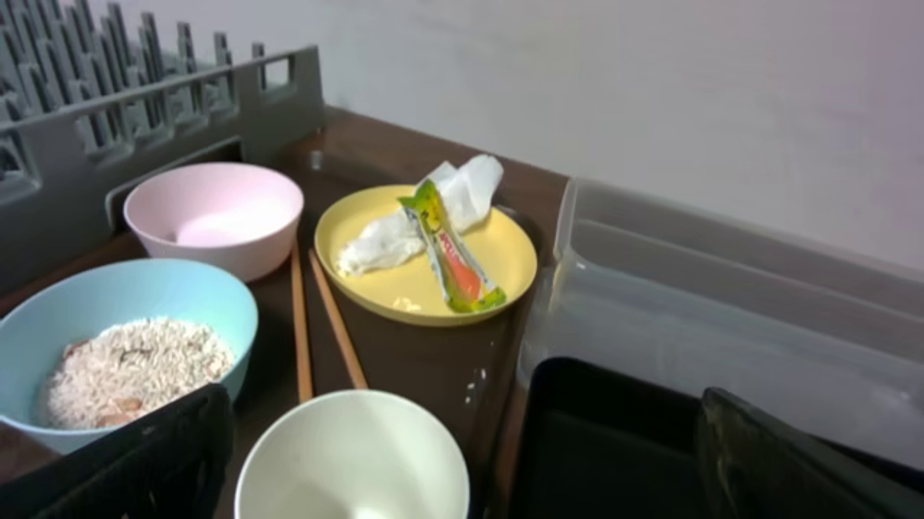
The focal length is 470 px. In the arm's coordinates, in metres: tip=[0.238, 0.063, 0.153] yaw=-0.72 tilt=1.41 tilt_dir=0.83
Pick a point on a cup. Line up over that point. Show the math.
Cup: pixel (354, 454)
Where the gripper would land: below the picture
Error right in the picture ≈ -0.033 m
Error up in the picture ≈ 0.067 m
Picture right, in the arm's axes = (cos(yaw), sin(yaw)) = (cos(-0.72), sin(-0.72)) = (0.752, -0.659)
Picture up, in the arm's axes = (-sin(yaw), cos(yaw)) = (0.659, 0.752)
Move = error right · picture right + error up · picture up = -0.033 · (0.752, -0.659) + 0.067 · (0.659, 0.752) = (0.019, 0.072) m
New position = tip + move = (0.238, 0.063) + (0.019, 0.072) = (0.257, 0.135) m
Distance to move = √(0.019² + 0.072²) = 0.074 m
Lined up already (within 0.02 m)? 0.074 ≥ 0.02, so no
